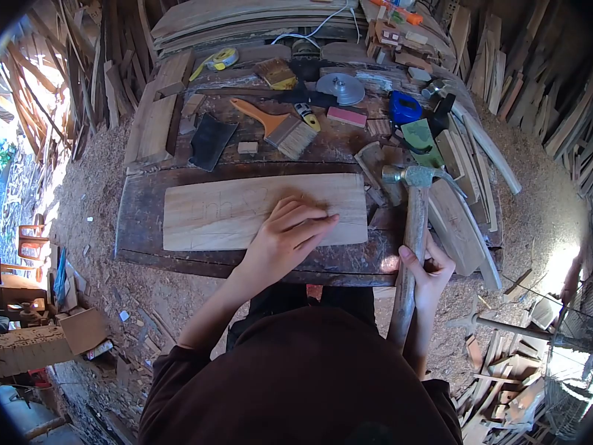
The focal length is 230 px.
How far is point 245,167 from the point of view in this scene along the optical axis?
366mm

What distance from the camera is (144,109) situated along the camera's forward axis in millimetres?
369

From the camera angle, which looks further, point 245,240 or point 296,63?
point 296,63

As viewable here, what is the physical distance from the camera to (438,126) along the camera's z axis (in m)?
0.343

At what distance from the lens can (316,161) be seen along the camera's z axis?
36.7cm

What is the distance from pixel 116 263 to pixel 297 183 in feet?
5.172

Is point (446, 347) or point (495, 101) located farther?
point (495, 101)

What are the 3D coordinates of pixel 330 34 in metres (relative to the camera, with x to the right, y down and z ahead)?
(0.111, -0.637, 0.566)

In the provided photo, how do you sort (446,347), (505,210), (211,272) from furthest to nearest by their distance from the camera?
(505,210) > (446,347) > (211,272)

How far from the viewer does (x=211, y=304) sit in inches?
11.91

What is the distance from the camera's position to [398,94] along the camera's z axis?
348mm

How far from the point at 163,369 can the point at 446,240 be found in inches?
19.53

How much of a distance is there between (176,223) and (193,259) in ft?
0.221

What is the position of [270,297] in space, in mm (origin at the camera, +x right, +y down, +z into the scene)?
(-65, 188, 545)

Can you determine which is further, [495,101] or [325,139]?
[495,101]

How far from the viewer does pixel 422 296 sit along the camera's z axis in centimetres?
26.9

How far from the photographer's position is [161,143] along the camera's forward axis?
1.130 feet

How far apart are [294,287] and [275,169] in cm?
31.9

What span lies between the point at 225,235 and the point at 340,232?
16.0 cm

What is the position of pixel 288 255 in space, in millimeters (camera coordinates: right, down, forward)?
(-9, 37, 252)

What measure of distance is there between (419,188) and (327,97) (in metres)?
0.231

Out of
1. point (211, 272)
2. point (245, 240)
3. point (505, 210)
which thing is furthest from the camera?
point (505, 210)

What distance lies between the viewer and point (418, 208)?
0.276 metres
